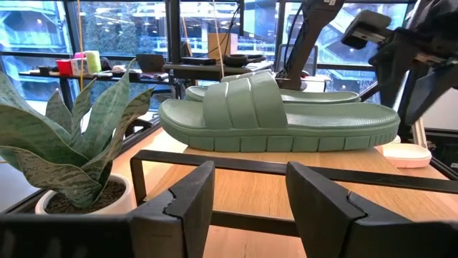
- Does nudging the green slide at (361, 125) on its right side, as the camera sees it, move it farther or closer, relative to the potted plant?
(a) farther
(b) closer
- (b) closer
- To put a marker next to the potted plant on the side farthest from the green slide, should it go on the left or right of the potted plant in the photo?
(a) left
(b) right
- (a) left
